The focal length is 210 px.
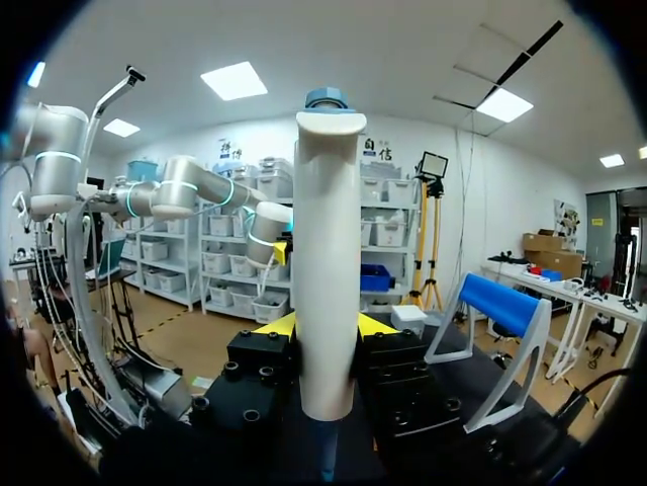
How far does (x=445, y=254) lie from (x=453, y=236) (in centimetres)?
26.1

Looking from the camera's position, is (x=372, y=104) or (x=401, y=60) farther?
(x=372, y=104)

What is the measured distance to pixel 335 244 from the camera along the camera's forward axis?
72mm

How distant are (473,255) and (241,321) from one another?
10.073 ft

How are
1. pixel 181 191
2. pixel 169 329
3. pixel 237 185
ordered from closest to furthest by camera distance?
pixel 181 191, pixel 237 185, pixel 169 329

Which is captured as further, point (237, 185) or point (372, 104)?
point (372, 104)

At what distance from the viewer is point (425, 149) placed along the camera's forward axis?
2.417m

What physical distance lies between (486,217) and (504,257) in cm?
78.5

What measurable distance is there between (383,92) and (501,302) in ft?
7.847

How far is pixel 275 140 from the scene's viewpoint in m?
2.571

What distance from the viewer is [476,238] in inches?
94.52

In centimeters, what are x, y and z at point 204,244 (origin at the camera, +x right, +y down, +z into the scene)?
(-172.2, 11.1, 262.8)

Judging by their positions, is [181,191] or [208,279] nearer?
[181,191]

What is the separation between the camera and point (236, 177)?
208.9 cm

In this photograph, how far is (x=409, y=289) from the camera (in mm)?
1983

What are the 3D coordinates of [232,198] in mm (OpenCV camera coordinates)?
(-347, -136, 710)

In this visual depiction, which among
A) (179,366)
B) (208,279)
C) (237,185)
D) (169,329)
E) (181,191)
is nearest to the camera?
(181,191)

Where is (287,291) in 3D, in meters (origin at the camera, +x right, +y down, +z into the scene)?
(-0.464, 0.625, 2.368)

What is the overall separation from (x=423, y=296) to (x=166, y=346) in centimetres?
279.8

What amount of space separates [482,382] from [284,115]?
3.157 meters

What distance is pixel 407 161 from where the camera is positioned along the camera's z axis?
8.019 feet

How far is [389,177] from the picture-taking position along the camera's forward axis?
8.047ft

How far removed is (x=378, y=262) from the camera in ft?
8.261
